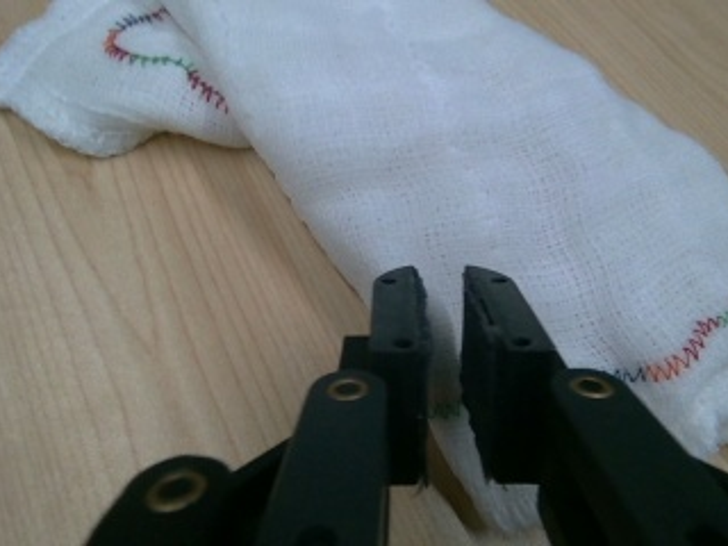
Along the viewing direction, how far away is the cloth at pixel (x=510, y=171) (cm)? A rough figure will do. Use a full sentence.
Measured from the camera, the cloth at pixel (x=510, y=171) is 10 centimeters away.
Report the depth value at the surface at (x=321, y=365). Report lengths in cm. A rough figure will do. Use a full sentence.
The surface at (x=321, y=365) sits 12 centimeters from the camera.
How distant is the surface at (x=60, y=424) from the surface at (x=685, y=126) (cm)? A rough figure will do. Use a full sentence.
The distance from the surface at (x=685, y=126) to the surface at (x=60, y=424) is 21 centimeters.
Farther one, the surface at (x=35, y=371) or the surface at (x=503, y=280)? Use a full sentence.
Given the surface at (x=35, y=371) and the surface at (x=503, y=280), the farther one from the lens is the surface at (x=35, y=371).
If you measured from the camera, how much farther would the surface at (x=685, y=126) be than the surface at (x=60, y=424) (cm)? A rough figure will do. Use a full sentence.
Along the optical axis, the surface at (x=685, y=126) lies beyond the surface at (x=60, y=424) by 6 centimeters.
